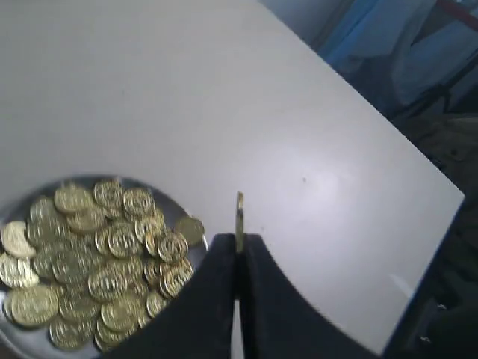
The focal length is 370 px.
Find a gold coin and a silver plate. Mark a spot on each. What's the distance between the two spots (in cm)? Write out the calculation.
Gold coin: at (35, 303), depth ≈ 30.3 cm
Silver plate: at (30, 344), depth ≈ 28.6 cm
Difference across the image ≈ 2.6 cm
Depth difference = 30.3 - 28.6 = 1.7 cm
Straight-line distance = √(difference across the image² + depth difference²) = √(2.6² + 1.7²) = 3.1 cm
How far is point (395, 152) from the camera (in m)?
0.834
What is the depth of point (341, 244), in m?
0.551
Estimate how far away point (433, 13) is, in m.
1.843
